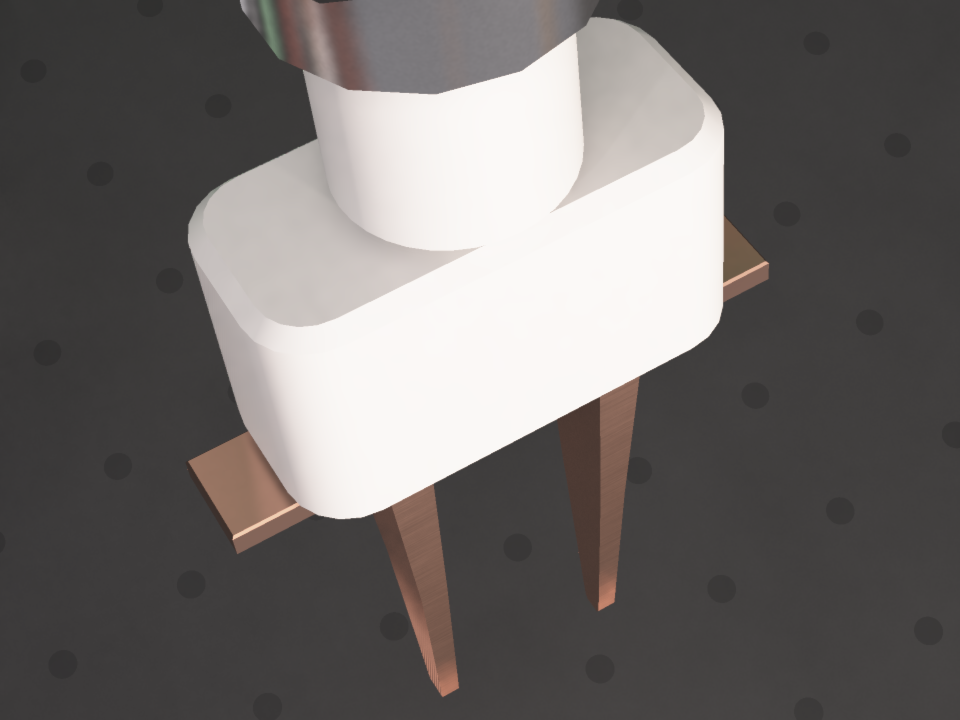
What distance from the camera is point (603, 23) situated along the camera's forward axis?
0.39 m

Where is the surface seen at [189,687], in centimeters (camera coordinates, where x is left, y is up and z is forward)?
(9.4, -10.6, 67.1)

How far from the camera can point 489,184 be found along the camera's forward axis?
347 millimetres

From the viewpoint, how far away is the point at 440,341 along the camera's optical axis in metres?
0.37

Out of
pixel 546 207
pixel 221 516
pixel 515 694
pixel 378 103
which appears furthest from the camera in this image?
pixel 515 694

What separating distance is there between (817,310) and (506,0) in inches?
16.66

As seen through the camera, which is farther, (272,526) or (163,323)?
(163,323)

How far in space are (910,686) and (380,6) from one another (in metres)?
0.43

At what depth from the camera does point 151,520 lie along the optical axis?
0.69 m

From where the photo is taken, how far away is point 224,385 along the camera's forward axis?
705mm

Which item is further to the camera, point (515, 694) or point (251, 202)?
point (515, 694)

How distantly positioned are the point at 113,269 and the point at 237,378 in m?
0.34

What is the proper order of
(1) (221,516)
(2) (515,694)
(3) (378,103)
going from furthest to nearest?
(2) (515,694)
(1) (221,516)
(3) (378,103)

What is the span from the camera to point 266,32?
1.069 feet

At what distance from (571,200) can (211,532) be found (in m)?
0.35

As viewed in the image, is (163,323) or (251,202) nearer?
(251,202)

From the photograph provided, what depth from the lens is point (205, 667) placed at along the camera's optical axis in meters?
0.67

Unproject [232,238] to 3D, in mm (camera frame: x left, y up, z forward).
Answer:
(44, 22, 368)

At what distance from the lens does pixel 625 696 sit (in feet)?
2.20

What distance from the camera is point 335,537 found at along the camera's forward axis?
0.69 meters

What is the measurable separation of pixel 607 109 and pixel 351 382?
0.07 metres

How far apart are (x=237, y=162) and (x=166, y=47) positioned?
0.174 feet

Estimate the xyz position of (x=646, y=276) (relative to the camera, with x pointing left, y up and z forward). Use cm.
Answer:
(-3.1, 1.6, 38.8)
